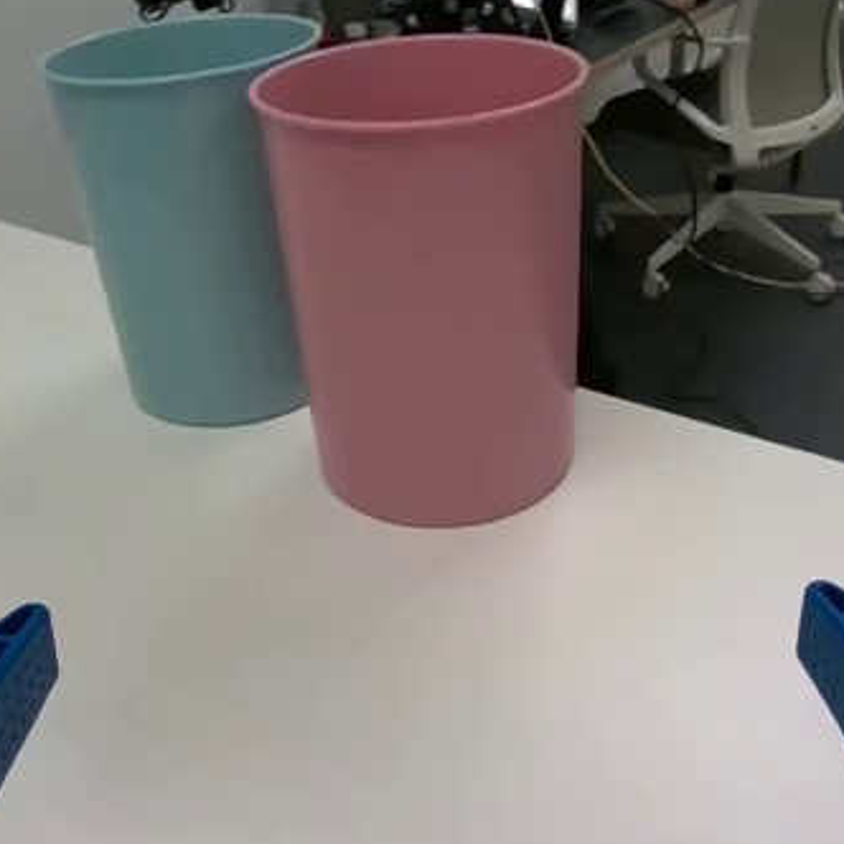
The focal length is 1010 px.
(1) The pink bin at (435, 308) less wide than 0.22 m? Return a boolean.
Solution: true
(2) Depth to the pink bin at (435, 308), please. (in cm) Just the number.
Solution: 46.3
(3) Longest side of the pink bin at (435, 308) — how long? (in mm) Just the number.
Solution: 267
